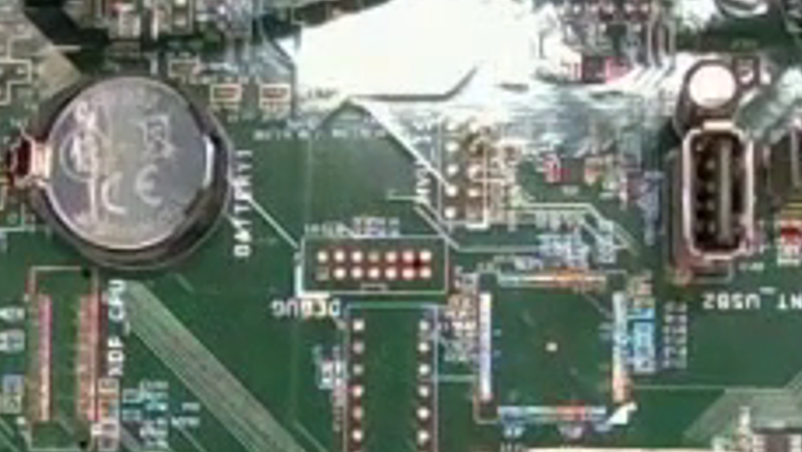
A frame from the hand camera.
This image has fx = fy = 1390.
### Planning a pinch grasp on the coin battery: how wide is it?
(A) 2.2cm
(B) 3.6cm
A

